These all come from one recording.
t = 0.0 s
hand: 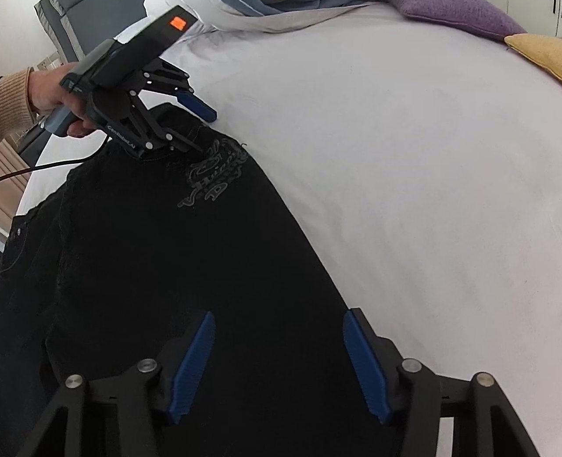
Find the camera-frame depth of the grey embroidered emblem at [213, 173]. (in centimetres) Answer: 24.0
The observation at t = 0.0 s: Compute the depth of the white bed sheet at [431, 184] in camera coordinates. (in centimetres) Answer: 19.1
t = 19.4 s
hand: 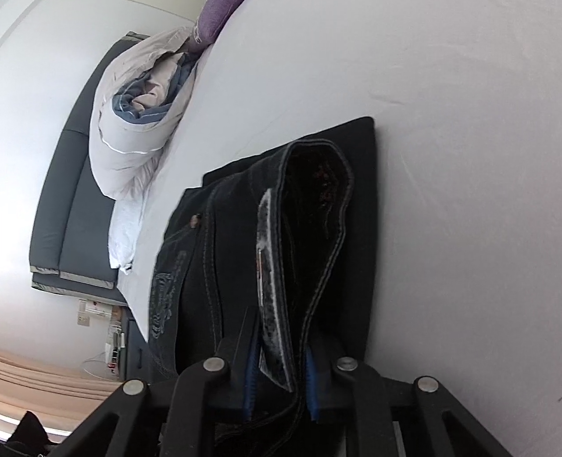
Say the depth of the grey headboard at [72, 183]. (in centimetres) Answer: 109.4
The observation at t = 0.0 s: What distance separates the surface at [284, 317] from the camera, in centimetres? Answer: 16.1
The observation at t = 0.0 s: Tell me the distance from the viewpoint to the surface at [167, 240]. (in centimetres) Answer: 20.8
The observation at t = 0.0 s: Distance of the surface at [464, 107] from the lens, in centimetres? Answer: 23.1
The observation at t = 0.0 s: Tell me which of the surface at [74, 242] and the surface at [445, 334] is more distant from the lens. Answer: surface at [74, 242]
